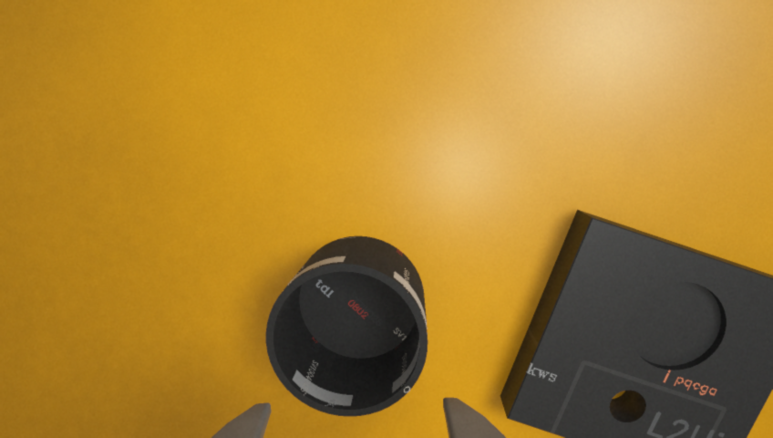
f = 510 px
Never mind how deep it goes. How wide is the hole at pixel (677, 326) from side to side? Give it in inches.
1.5 inches
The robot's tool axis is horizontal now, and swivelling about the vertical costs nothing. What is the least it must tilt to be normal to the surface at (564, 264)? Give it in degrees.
0°
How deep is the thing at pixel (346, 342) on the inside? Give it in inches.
1.6 inches
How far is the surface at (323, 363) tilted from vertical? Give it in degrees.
1°
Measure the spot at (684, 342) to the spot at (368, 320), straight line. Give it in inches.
5.2 inches
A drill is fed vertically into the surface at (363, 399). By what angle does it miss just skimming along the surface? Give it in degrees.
0°
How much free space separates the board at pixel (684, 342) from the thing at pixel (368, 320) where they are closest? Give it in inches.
1.8 inches
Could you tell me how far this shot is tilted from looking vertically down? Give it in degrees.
11°
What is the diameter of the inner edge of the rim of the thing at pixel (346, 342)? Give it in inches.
2.1 inches
